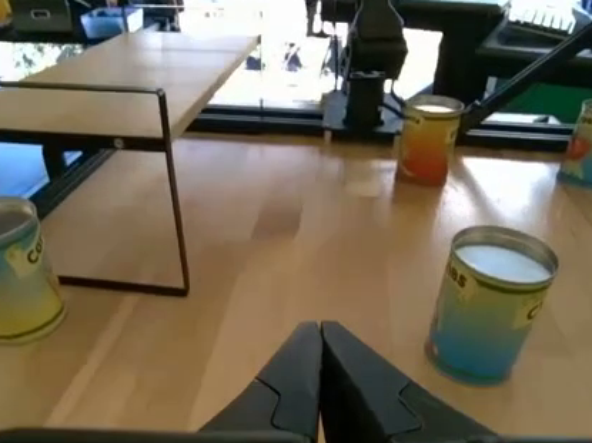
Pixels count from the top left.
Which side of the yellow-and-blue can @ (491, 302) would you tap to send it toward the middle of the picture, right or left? Right
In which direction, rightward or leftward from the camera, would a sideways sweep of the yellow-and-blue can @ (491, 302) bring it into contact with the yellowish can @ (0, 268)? Leftward
